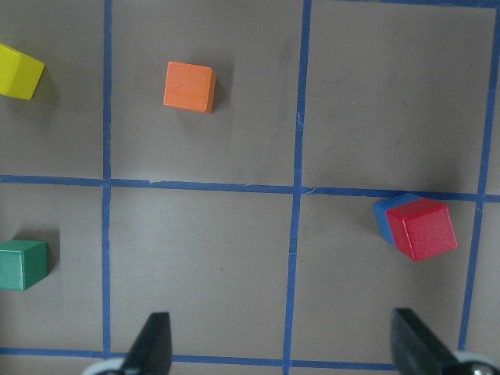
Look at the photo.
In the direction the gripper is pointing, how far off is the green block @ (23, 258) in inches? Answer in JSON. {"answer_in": 10.6}
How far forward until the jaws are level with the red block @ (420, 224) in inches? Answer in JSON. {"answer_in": 8.6}
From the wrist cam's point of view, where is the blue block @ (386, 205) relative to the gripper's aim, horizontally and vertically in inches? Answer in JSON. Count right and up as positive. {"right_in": 6.0, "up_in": 0.4}
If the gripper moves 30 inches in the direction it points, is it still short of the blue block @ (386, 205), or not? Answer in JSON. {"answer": false}
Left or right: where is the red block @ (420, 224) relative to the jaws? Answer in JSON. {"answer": "right"}
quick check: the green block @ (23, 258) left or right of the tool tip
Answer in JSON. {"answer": "left"}
